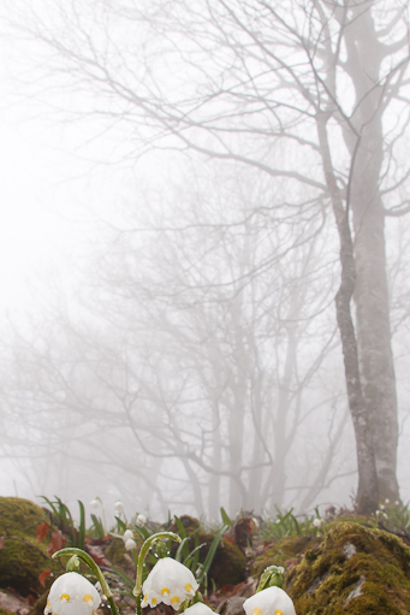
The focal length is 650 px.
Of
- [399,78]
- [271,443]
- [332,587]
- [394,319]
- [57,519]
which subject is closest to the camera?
[332,587]

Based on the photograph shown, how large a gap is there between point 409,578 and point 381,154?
868cm

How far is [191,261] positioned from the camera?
18.8 meters

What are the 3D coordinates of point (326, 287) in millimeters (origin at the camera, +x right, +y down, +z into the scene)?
(3618, -550, 19266)

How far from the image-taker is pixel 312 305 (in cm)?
2199

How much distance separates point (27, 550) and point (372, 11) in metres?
11.3

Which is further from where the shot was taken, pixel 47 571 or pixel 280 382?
pixel 280 382

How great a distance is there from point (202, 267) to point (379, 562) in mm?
17759

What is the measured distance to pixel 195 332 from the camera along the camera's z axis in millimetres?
21756

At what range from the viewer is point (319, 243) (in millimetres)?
22064

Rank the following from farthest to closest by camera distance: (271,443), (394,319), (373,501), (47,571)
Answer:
1. (271,443)
2. (394,319)
3. (373,501)
4. (47,571)

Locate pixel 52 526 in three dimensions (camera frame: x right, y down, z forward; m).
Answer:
(-1.28, 1.84, 5.35)

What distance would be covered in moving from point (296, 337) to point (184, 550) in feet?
55.1

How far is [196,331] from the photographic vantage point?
19669mm

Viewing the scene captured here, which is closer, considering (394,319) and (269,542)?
(269,542)

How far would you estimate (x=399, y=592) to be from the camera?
2.78m

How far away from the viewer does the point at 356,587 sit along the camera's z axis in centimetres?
274

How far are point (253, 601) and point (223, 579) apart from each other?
337 centimetres

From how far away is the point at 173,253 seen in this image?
18649 millimetres

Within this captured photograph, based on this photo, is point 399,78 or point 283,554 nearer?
point 283,554

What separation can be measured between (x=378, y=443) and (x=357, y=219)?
378 centimetres

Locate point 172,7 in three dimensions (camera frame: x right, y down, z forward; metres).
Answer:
(-0.50, -4.84, 11.44)

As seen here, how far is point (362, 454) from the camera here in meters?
7.48
